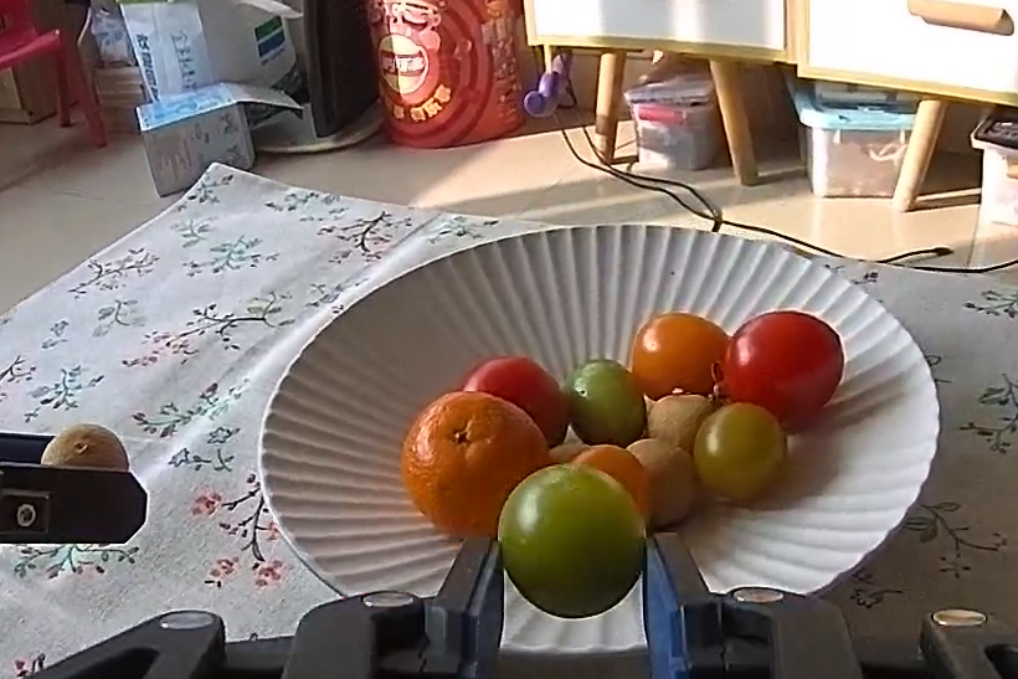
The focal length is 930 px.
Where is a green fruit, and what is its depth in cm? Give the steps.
Pixel: (574, 533)
Edges: (571, 466), (571, 617)
Apparent size = 617 - 466 = 151 px
Physical size ≈ 2.3 cm
Distance from the camera = focal length * physical size / apparent size = 930 * 2.3 / 151 = 14.2 cm
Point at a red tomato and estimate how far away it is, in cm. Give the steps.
Pixel: (787, 359)
Edges: (732, 338), (835, 390)
Apparent size = sqrt((835 - 732)^2 + (390 - 338)^2) = 115 px
Physical size ≈ 3.5 cm
Distance from the camera = focal length * physical size / apparent size = 930 * 3.5 / 115 = 28.3 cm
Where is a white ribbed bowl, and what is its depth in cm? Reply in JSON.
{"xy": [560, 298], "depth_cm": 34.8}
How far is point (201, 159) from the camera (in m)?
1.420
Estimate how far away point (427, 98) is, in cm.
139.8
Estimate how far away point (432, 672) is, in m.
0.090
